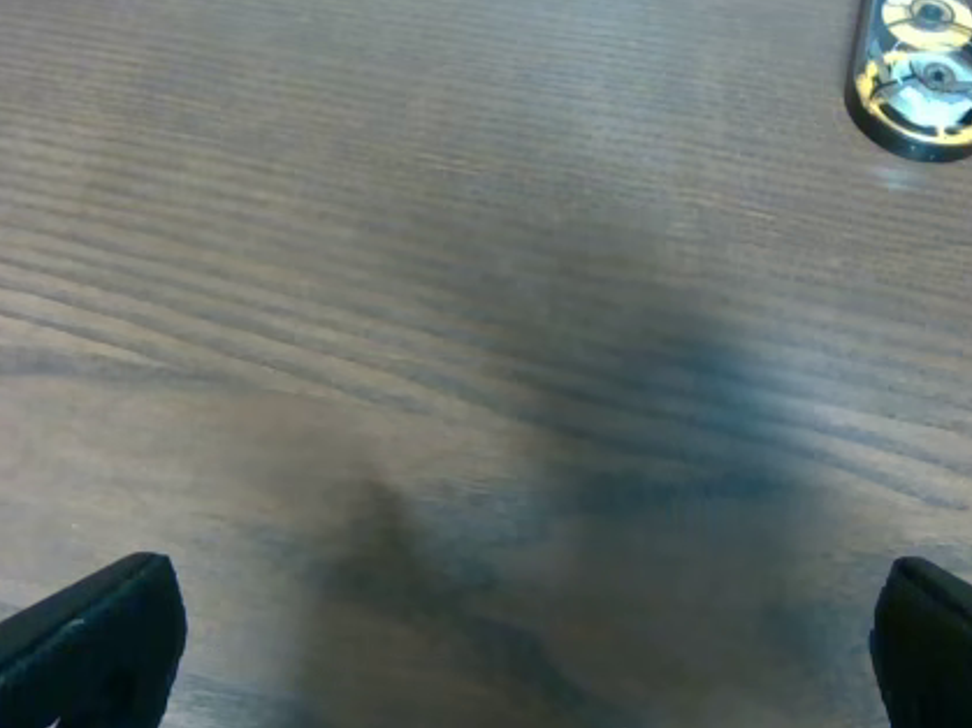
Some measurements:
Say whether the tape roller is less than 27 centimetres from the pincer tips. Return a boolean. true
